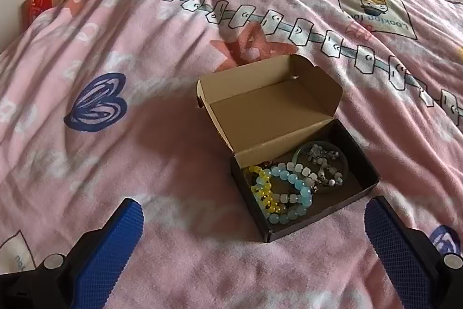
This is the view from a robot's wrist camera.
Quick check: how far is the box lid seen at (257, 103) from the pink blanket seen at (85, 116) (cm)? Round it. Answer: 26
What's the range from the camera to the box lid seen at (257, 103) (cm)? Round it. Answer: 39
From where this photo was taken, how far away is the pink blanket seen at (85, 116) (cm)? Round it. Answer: 38
